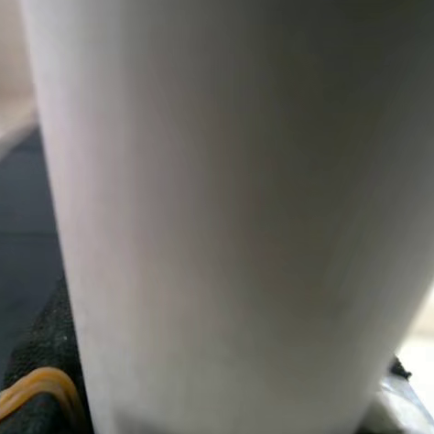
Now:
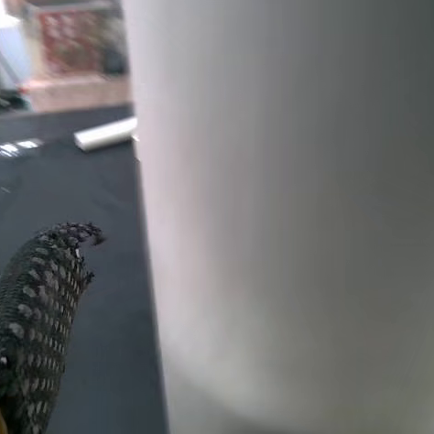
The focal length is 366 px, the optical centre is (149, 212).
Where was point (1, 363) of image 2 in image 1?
on the gripper
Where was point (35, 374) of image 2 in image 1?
on the gripper
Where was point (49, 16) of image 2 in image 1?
out of view
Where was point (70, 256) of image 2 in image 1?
on the gripper
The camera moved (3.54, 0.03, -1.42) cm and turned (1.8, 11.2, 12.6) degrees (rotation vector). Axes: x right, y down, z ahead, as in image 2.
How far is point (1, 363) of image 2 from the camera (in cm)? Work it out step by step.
In image 1: it moves with the camera, so can't triangulate
Estimated depth ≈ 5.8 cm
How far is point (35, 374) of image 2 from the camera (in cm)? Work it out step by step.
In image 1: it moves with the camera, so can't triangulate
Estimated depth ≈ 6.2 cm
